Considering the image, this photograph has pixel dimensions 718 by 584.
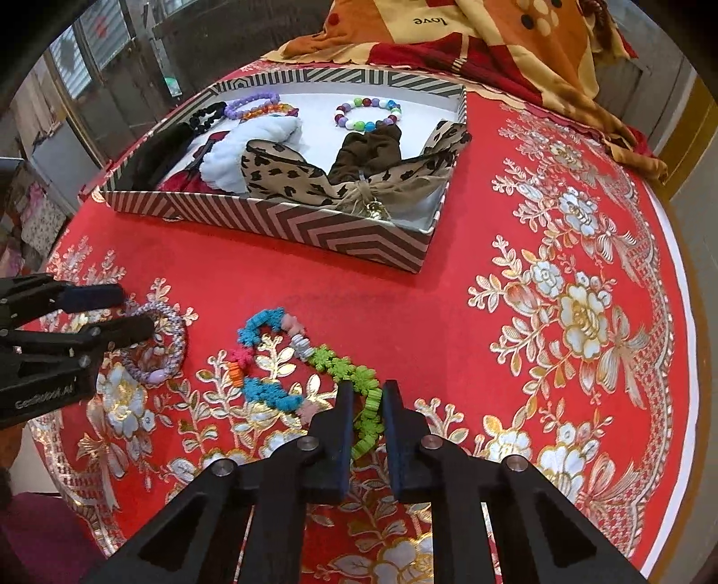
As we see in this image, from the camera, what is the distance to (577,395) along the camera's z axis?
12.1 cm

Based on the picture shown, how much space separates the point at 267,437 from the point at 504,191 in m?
0.23

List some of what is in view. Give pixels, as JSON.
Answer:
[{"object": "coloured bracelet", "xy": [269, 391]}]

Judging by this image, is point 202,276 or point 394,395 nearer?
point 394,395

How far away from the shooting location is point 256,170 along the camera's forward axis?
0.12m

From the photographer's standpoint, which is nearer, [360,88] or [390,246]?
[390,246]

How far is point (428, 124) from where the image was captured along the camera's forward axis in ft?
0.69

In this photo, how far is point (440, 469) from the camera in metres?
0.07

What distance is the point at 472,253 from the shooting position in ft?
0.52

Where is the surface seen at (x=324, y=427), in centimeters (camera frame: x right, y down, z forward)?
(-1.3, 3.8, 9.0)

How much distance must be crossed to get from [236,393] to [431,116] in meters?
0.29

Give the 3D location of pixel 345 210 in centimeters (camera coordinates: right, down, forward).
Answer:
(-1.0, -6.2, 15.0)

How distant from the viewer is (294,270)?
15.6 cm

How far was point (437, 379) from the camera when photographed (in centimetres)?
13.1

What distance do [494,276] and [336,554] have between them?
176 millimetres

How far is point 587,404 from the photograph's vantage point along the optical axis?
11.9 cm

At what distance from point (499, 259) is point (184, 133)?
1.046ft
